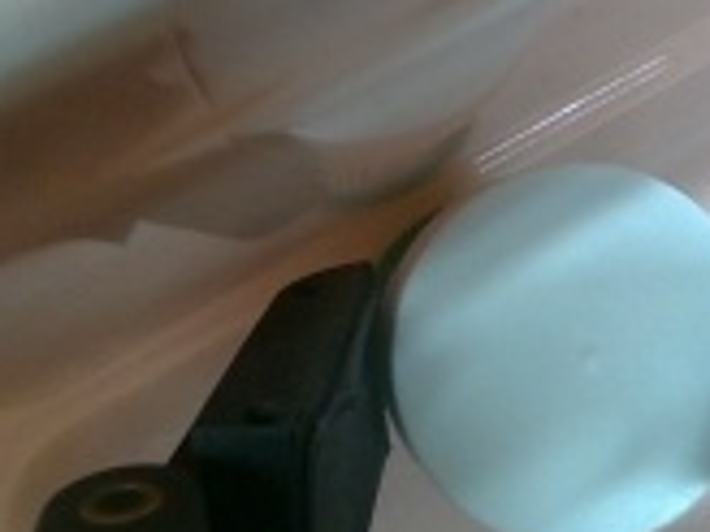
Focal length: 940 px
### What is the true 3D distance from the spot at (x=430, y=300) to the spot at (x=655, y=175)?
Just about 0.076m.

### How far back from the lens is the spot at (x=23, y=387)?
Roughly 0.149m.

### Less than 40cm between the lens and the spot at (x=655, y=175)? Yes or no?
Yes.

